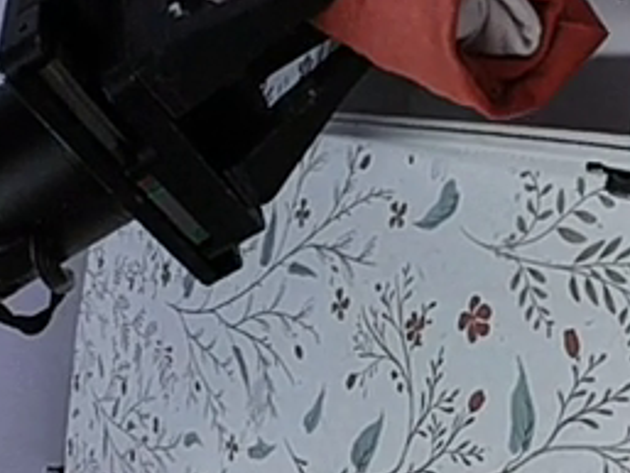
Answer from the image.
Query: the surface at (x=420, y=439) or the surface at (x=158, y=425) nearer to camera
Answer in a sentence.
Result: Between the surface at (x=420, y=439) and the surface at (x=158, y=425), the one more in the foreground is the surface at (x=420, y=439).
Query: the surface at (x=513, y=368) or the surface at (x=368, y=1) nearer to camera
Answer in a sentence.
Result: Between the surface at (x=513, y=368) and the surface at (x=368, y=1), the one more in the foreground is the surface at (x=368, y=1).
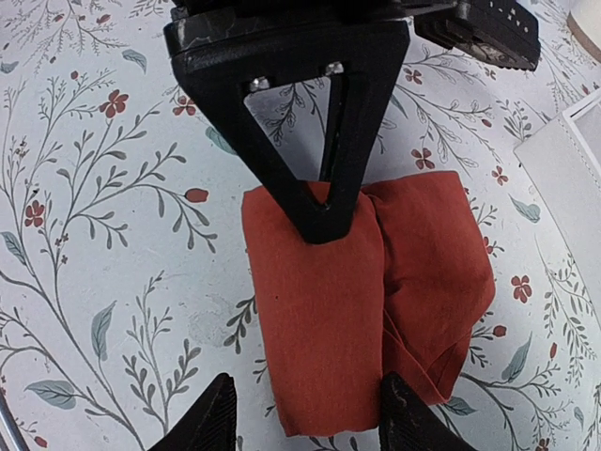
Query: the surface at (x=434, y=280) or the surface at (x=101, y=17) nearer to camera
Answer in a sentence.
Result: Between the surface at (x=434, y=280) and the surface at (x=101, y=17), the one more in the foreground is the surface at (x=434, y=280).
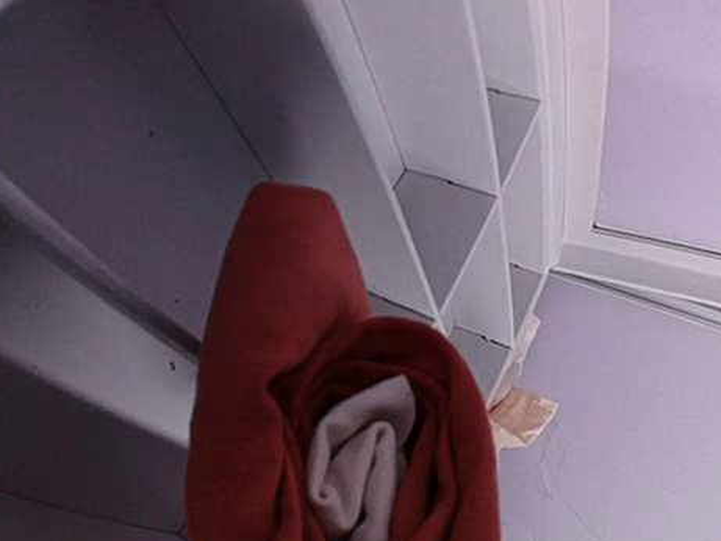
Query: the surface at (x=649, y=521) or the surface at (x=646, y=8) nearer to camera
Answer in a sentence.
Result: Between the surface at (x=649, y=521) and the surface at (x=646, y=8), the one more in the foreground is the surface at (x=646, y=8).
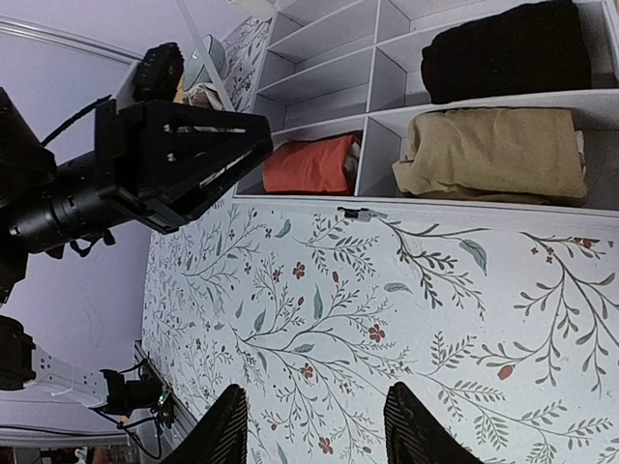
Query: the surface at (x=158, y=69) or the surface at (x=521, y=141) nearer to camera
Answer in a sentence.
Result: Between the surface at (x=158, y=69) and the surface at (x=521, y=141), the one more in the foreground is the surface at (x=521, y=141).
